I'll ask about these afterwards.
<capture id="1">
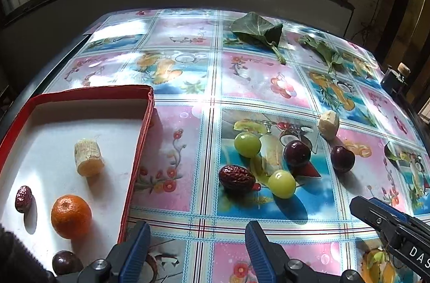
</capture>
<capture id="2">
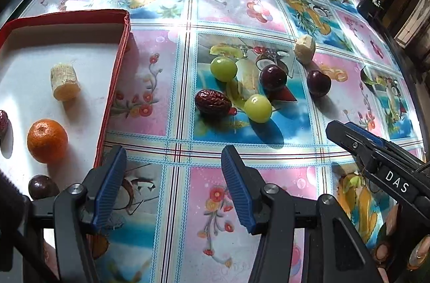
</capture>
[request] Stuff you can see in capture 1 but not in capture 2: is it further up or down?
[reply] up
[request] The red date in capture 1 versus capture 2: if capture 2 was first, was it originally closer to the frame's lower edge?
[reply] no
